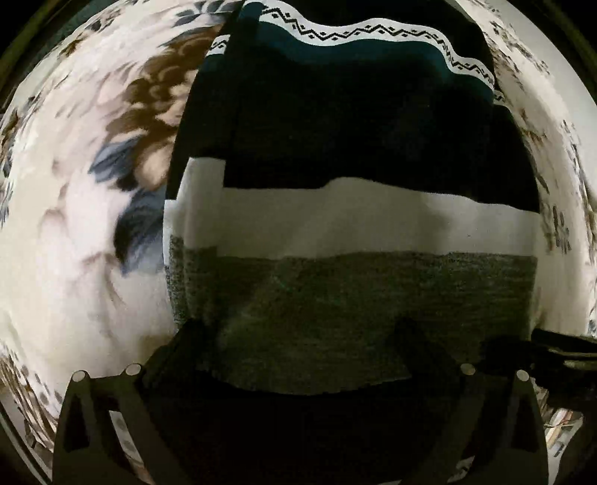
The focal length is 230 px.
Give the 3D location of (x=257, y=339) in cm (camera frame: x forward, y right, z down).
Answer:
(10.0, -2.1, 4.1)

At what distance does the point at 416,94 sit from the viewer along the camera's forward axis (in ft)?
0.335

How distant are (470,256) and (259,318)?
0.385 ft

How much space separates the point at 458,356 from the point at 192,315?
0.146m

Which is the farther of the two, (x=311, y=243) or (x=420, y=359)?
(x=311, y=243)

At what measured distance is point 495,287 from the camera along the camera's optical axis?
101 millimetres

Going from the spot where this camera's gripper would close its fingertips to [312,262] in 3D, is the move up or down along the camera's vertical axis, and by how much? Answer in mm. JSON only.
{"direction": "up", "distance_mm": 30}

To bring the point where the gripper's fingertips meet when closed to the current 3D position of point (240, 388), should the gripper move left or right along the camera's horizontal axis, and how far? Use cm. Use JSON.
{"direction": "left", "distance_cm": 3.1}

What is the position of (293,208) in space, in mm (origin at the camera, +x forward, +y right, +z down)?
(100, -4, -19)

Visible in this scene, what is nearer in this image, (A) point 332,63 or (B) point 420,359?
(B) point 420,359

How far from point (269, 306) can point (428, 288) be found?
79 millimetres

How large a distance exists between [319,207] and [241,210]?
0.114 feet

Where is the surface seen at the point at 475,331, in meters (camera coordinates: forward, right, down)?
(0.101, 0.103, 0.047)

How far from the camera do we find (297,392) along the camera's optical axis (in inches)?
3.89

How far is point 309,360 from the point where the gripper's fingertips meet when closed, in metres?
0.035

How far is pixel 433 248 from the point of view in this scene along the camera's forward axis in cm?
10.3

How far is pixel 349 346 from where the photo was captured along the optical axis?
0.101 meters

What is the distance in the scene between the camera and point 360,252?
102 mm

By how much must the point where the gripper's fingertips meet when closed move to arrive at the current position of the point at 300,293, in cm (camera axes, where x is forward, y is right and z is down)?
(-2.9, -0.1, -1.6)

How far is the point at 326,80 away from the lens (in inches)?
3.83

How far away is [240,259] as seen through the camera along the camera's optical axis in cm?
9.9

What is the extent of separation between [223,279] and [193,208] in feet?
0.115

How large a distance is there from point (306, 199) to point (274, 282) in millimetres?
40

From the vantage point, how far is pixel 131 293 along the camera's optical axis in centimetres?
8.9
